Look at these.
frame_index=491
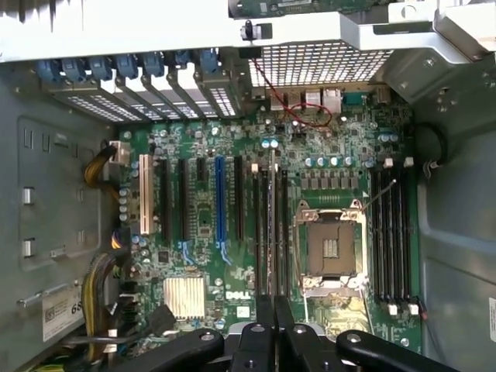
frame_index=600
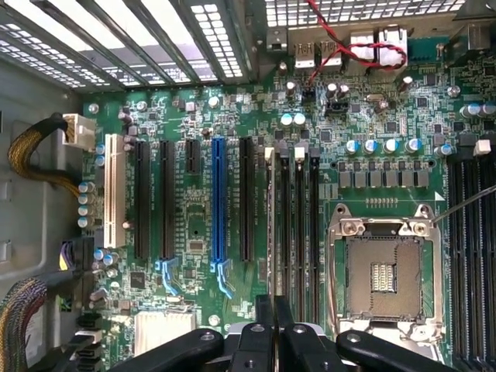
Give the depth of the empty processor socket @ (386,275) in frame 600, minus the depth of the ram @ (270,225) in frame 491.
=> -11.5 cm
